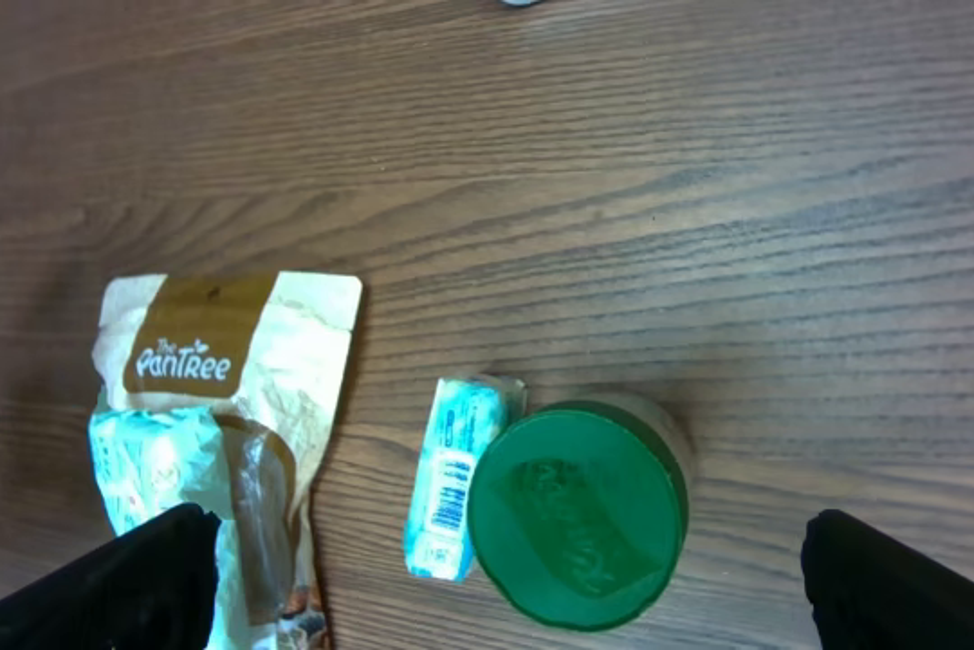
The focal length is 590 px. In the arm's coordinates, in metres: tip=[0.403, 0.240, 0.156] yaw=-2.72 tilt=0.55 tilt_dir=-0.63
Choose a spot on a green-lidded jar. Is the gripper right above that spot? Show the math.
Green-lidded jar: pixel (574, 515)
Where the gripper would land: (605, 454)
Error right in the image ≈ -0.008 m
Error up in the image ≈ -0.018 m
Image right, in the arm's axes = (cos(yaw), sin(yaw)) = (cos(-2.72), sin(-2.72)) = (-0.912, -0.409)
Image up, in the arm's axes = (-sin(yaw), cos(yaw)) = (0.409, -0.912)
Move = error right * image right + error up * image up = -0.008 * (-0.912, -0.409) + (-0.018) * (0.409, -0.912) = (0.000, 0.020) m
Goal = tip + move = (0.403, 0.240) + (0.000, 0.020) = (0.403, 0.260) m
Distance to move = sqrt(0.000^2 + 0.020^2) = 0.02000 m
Lined up (within 0.02 m)? 0.02000 >= 0.02, so no
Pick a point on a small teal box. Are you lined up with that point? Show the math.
Small teal box: pixel (455, 473)
Where the gripper would land: (605, 454)
Error right in the image ≈ -0.062 m
Error up in the image ≈ -0.017 m
Image right, in the arm's axes = (cos(yaw), sin(yaw)) = (cos(-2.72), sin(-2.72)) = (-0.912, -0.409)
Image up, in the arm's axes = (-sin(yaw), cos(yaw)) = (0.409, -0.912)
Move = error right * image right + error up * image up = -0.062 * (-0.912, -0.409) + (-0.017) * (0.409, -0.912) = (0.050, 0.041) m
Goal = tip + move = (0.403, 0.240) + (0.050, 0.041) = (0.453, 0.281) m
Distance to move = sqrt(0.050^2 + 0.041^2) = 0.065 m
Lined up (within 0.02 m)? 0.065 >= 0.02, so no
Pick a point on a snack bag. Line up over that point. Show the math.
Snack bag: pixel (224, 390)
Where the gripper would land: (605, 454)
Error right in the image ≈ -0.179 m
Error up in the image ≈ 0.011 m
Image right, in the arm's axes = (cos(yaw), sin(yaw)) = (cos(-2.72), sin(-2.72)) = (-0.912, -0.409)
Image up, in the arm's axes = (-sin(yaw), cos(yaw)) = (0.409, -0.912)
Move = error right * image right + error up * image up = -0.179 * (-0.912, -0.409) + 0.011 * (0.409, -0.912) = (0.168, 0.063) m
Goal = tip + move = (0.403, 0.240) + (0.168, 0.063) = (0.571, 0.303) m
Distance to move = sqrt(0.168^2 + 0.063^2) = 0.179 m
Already lined up (within 0.02 m)? 0.179 >= 0.02, so no
